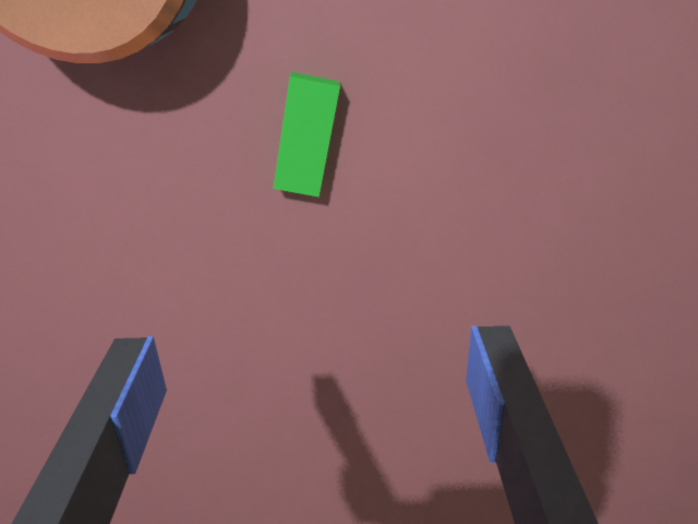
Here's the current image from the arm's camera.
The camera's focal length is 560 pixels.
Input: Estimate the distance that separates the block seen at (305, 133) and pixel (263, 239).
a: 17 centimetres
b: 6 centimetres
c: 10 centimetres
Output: b
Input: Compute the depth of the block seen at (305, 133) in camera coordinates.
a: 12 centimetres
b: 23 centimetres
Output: b
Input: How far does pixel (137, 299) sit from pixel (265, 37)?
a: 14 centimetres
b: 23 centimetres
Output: a
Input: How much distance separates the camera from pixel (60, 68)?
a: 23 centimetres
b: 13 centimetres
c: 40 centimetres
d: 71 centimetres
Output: a
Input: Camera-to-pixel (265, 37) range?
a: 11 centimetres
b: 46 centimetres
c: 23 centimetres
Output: c
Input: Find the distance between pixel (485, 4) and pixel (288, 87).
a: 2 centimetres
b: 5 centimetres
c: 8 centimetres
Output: c
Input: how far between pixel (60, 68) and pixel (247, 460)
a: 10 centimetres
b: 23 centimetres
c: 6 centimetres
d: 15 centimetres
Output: b
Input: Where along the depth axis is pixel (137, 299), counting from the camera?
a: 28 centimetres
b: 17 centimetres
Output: a
